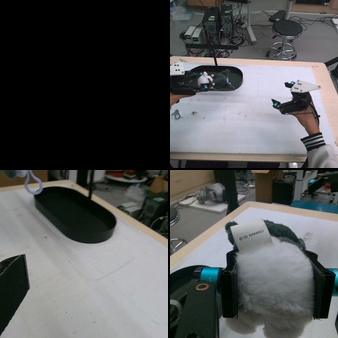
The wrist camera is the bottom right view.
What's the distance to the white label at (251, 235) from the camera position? Approximately 9.1 cm.
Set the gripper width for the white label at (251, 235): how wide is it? My estimate is 2.2 cm.
